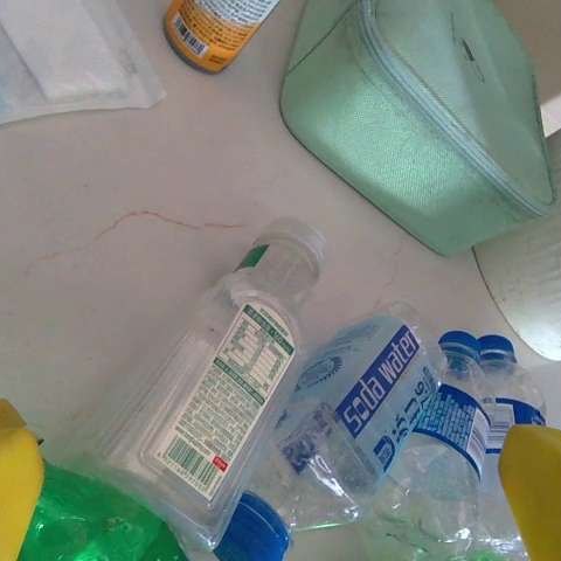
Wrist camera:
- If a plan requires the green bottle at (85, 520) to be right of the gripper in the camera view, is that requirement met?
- No.
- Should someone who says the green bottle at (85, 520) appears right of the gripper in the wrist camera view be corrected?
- Yes.
